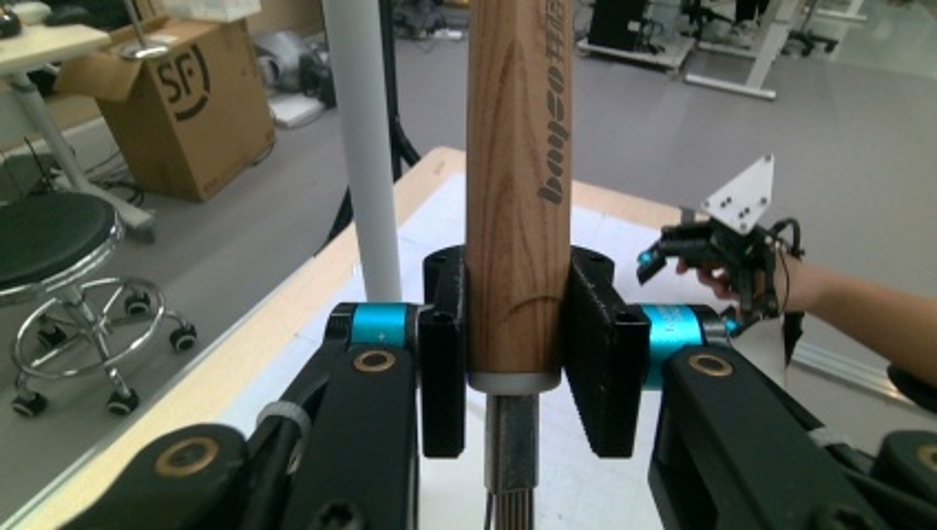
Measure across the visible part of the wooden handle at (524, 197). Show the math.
True size ≈ 2.0 cm
Opposite edges: (466, 196), (568, 198)
Size in pixels = √((568 − 466)² + (198 − 196)²) = 102 px
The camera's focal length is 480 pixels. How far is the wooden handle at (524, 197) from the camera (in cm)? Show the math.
Depth = focal length × true size ÷ size in pixels = 480 × 2.0 ÷ 102 = 9.4 cm
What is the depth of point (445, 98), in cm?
256.3
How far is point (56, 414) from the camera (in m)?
1.119
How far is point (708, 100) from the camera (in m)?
2.745
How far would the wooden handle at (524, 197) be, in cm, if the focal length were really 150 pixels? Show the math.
Depth = focal length × true size ÷ size in pixels = 150 × 2.0 ÷ 102 = 2.9 cm
